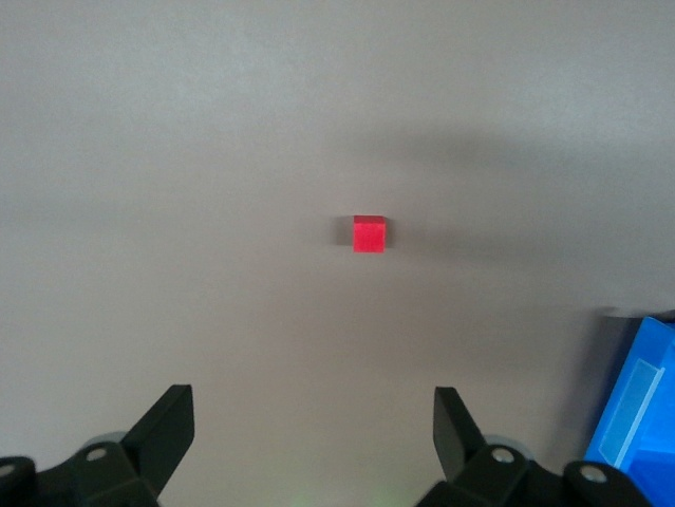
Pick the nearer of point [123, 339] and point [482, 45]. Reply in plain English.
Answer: Of point [123, 339] and point [482, 45], the shallower in depth is point [482, 45].
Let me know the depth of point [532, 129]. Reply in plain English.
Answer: The photo places point [532, 129] at a depth of 44.2 cm.
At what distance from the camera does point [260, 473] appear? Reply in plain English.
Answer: Point [260, 473] has a depth from the camera of 61.5 cm.
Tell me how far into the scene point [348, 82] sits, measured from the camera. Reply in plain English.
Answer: From the lens, point [348, 82] is about 43.5 cm away.
